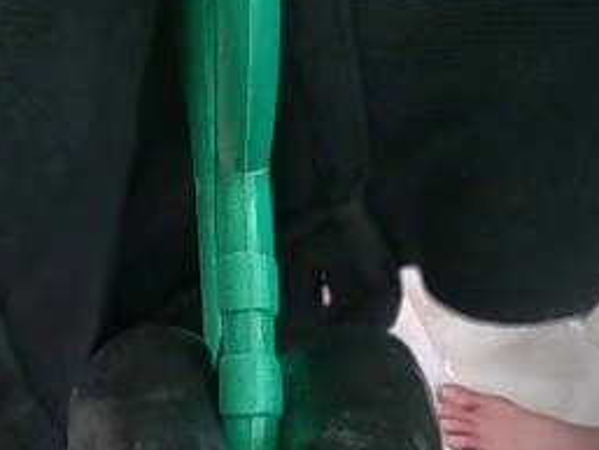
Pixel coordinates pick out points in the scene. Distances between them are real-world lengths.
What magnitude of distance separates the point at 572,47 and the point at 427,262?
44 millimetres

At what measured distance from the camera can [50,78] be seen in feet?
0.348

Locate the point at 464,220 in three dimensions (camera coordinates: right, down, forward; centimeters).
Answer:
(2.6, 0.0, 15.5)

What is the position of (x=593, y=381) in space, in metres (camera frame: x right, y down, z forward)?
(0.329, 0.181, 1.092)

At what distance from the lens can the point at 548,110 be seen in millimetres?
140

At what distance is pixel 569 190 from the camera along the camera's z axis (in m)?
0.148

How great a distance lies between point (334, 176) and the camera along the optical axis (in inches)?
5.78

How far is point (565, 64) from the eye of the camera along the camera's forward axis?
0.135 m

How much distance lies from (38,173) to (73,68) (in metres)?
0.016

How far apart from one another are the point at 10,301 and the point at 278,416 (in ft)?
0.215

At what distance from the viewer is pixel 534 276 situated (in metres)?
0.158

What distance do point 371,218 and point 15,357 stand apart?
6.2cm

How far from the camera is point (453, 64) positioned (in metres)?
0.136

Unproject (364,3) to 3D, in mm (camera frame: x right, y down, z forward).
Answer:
(8, -28, 129)

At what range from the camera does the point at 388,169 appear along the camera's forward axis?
0.494ft

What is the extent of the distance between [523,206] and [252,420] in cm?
8.4

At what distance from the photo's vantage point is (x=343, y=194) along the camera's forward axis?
0.492 ft
